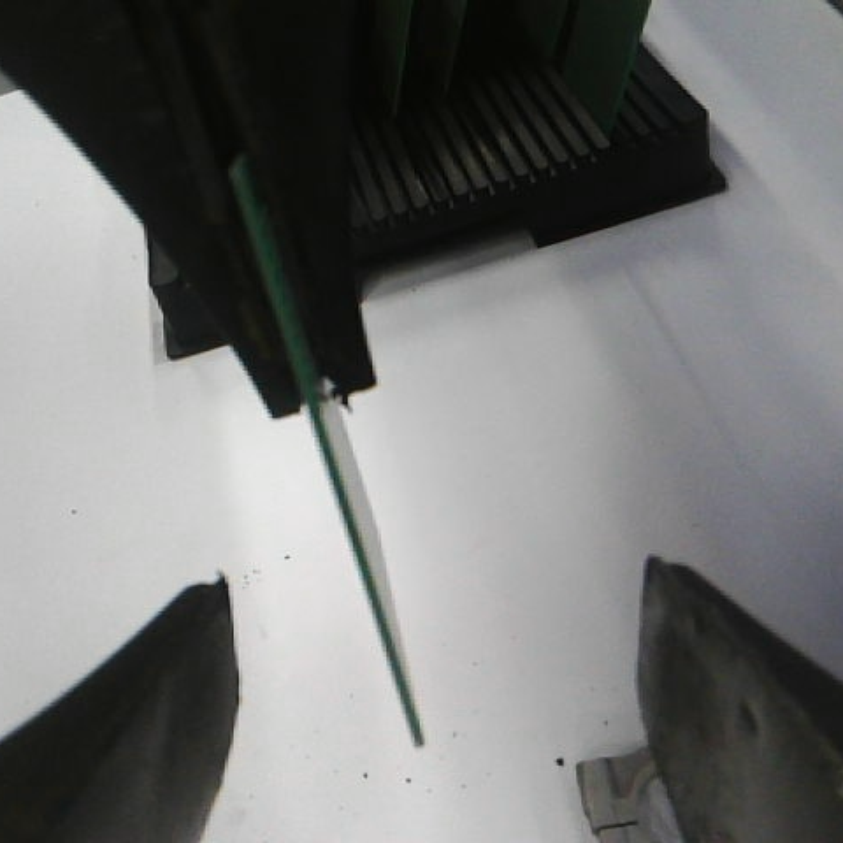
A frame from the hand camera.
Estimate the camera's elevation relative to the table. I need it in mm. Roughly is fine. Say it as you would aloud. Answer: Two hundred ninety-one millimetres.
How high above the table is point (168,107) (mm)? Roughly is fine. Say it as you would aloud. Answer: Two hundred twenty-eight millimetres.
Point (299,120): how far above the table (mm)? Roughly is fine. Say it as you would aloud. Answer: Two hundred twenty-three millimetres.
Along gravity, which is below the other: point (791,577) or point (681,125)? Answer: Point (791,577).
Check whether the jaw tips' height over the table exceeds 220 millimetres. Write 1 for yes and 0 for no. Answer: 0.
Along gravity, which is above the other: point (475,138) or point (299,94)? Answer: Point (299,94).
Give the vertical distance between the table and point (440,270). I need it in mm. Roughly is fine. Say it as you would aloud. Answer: Zero millimetres.
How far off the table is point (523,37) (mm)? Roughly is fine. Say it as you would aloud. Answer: Twenty-seven millimetres.
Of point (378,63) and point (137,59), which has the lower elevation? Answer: Point (378,63).
